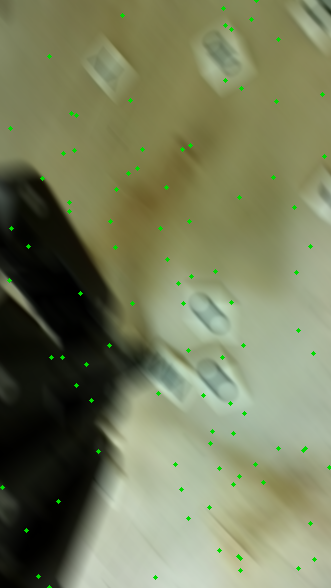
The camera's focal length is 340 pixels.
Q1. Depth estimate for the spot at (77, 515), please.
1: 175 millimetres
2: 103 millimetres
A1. 2

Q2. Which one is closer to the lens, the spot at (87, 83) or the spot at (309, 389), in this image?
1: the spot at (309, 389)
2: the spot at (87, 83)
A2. 1

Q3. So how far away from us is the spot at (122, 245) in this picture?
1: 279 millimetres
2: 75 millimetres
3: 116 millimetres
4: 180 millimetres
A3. 4

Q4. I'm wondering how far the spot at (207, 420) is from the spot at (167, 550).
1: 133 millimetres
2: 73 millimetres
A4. 2

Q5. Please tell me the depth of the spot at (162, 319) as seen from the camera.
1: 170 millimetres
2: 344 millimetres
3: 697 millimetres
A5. 1

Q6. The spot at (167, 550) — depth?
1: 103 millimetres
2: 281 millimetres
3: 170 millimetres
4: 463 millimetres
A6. 3

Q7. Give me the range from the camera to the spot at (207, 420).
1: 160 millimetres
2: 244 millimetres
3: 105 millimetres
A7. 1

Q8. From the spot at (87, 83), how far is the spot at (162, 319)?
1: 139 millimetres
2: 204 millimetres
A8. 1

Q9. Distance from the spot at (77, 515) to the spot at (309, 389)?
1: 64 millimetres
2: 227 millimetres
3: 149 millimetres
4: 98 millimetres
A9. 4

